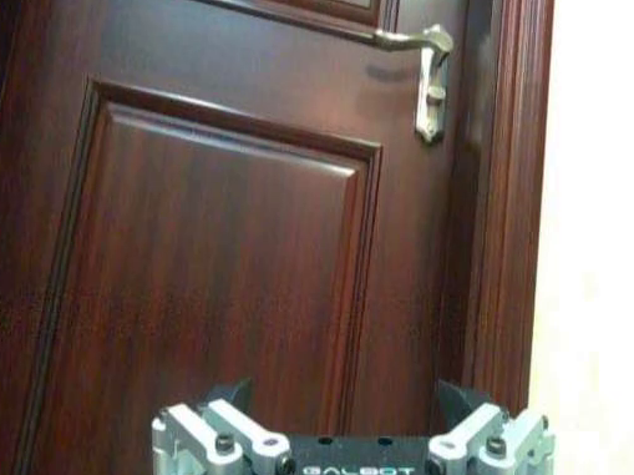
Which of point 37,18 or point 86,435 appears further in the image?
point 37,18

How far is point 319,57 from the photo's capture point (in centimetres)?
64.4

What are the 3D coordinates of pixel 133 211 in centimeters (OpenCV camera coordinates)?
(-26.5, -2.8, 59.8)

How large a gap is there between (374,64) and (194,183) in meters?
0.310

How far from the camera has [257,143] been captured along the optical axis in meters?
0.621

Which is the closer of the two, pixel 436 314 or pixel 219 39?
pixel 436 314

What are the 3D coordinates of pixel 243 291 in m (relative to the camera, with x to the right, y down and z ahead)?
(-0.106, 0.059, 0.593)

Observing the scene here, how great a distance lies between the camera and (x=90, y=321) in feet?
1.885

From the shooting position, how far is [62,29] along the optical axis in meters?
0.625

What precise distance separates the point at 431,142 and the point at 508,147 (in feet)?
0.441

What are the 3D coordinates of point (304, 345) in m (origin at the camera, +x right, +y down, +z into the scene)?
(-0.017, 0.118, 0.587)

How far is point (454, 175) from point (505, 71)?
12.9 centimetres

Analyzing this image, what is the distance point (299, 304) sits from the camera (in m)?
0.594

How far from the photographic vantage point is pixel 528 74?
0.530 meters

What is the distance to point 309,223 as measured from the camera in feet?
2.000

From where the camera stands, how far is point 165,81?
625 millimetres

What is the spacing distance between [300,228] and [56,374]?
1.218ft

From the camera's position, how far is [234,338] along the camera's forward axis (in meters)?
0.583

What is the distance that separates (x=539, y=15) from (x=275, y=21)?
1.242 feet

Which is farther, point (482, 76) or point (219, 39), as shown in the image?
point (219, 39)

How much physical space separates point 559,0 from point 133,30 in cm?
62.3
